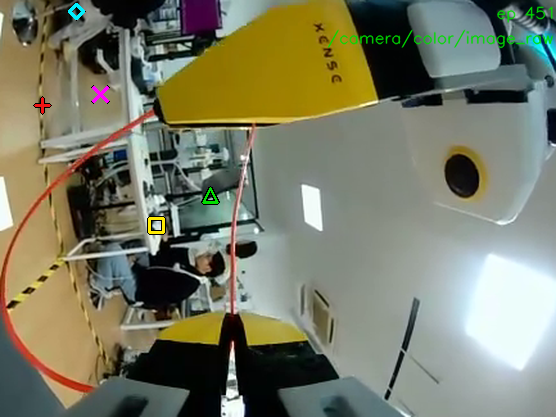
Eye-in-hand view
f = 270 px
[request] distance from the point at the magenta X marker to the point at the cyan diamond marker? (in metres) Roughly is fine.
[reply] 1.9
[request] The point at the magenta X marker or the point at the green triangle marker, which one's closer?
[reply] point at the green triangle marker
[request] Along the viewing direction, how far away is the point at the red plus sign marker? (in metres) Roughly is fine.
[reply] 1.3
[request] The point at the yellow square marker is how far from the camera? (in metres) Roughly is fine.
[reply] 1.7
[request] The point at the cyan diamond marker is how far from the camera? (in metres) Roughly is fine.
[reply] 1.0
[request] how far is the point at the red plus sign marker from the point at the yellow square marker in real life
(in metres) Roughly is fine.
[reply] 1.3
